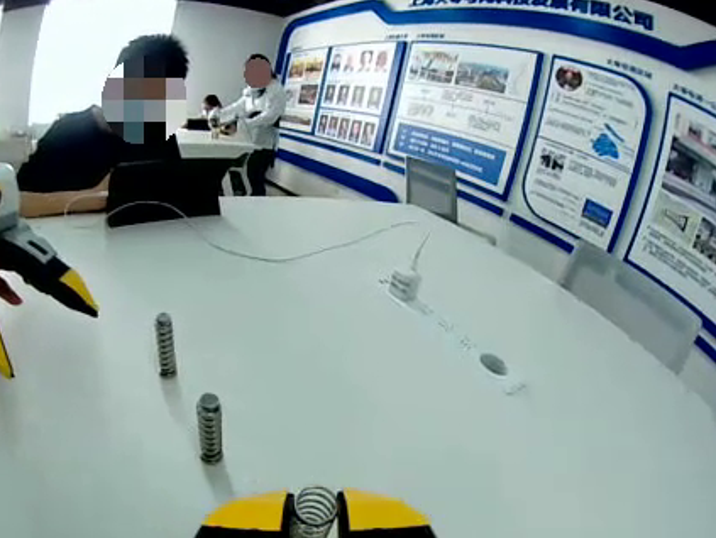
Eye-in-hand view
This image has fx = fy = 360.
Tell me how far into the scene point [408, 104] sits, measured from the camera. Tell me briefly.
Around 266.8 cm.
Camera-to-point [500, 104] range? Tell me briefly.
About 205.0 cm.
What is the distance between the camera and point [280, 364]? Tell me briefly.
31.2 cm, roughly.
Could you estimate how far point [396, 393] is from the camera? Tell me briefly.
It's about 31.5 cm away.
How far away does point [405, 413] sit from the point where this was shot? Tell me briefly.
Around 29.3 cm.
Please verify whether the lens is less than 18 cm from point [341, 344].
Nope.
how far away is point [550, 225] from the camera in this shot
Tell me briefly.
Roughly 189.6 cm from the viewpoint.
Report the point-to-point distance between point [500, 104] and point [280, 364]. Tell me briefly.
That's roughly 234.2 cm.
